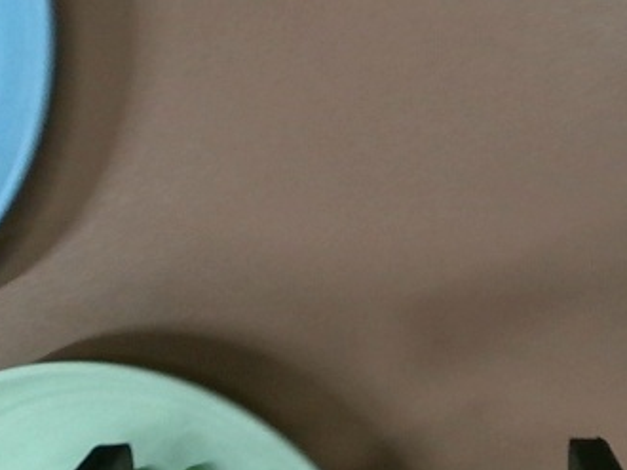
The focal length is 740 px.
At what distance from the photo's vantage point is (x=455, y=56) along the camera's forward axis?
0.734ft

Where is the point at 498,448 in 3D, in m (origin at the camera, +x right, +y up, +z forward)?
(0.060, -0.069, 0.237)

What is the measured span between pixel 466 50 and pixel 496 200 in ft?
0.158

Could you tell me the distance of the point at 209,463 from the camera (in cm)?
25.4

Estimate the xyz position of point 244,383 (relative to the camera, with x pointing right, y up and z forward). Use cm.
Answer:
(-2.2, -4.9, 25.3)

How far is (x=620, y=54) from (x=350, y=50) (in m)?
0.084

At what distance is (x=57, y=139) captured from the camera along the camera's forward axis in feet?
0.839

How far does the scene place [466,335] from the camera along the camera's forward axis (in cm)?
23.5

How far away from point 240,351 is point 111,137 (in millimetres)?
83

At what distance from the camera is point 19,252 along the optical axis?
0.264 meters

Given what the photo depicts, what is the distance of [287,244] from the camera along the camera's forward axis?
0.799 feet

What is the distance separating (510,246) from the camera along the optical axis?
0.228 metres

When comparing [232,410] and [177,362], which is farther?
[177,362]

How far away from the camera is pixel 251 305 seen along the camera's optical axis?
24.9cm

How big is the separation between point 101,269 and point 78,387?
3.9 centimetres

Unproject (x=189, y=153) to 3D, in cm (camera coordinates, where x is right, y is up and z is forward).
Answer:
(-4.0, 2.7, 24.7)

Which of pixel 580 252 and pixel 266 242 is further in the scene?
pixel 266 242

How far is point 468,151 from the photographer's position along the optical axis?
22.7cm

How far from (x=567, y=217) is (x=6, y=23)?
0.623ft

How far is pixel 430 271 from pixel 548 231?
39 millimetres
